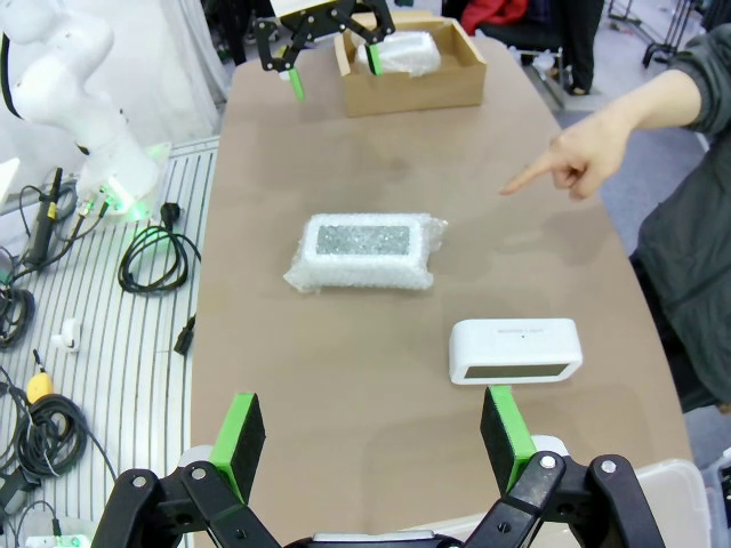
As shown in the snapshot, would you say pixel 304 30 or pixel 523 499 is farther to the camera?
pixel 304 30

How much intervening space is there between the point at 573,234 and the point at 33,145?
8.167 ft

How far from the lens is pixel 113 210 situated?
76.5 centimetres

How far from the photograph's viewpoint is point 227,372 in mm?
469

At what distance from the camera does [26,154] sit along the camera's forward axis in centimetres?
168.8

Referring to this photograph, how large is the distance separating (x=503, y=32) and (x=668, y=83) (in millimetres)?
1722

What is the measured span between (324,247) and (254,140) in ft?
1.016

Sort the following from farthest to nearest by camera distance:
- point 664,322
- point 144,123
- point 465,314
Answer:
point 144,123 > point 664,322 > point 465,314

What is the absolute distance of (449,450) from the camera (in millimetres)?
410

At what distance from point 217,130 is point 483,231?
6.189 ft

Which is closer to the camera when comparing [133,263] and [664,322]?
[664,322]

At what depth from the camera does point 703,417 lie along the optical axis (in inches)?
46.59

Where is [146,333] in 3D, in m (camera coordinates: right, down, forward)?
(-0.379, 0.089, 0.649)

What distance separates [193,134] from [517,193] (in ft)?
6.029

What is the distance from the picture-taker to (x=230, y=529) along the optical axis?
0.244 ft

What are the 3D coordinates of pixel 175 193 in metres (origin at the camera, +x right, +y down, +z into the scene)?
(-0.404, -0.188, 0.807)

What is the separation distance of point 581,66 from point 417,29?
6.426 ft

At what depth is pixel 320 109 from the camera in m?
0.697

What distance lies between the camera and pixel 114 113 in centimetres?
65.4

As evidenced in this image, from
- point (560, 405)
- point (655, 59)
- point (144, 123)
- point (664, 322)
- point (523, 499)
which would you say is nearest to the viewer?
point (523, 499)

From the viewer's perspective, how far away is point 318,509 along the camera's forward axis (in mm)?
386

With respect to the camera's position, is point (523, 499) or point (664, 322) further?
point (664, 322)

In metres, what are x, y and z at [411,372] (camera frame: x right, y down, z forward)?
(0.051, 0.101, 0.457)
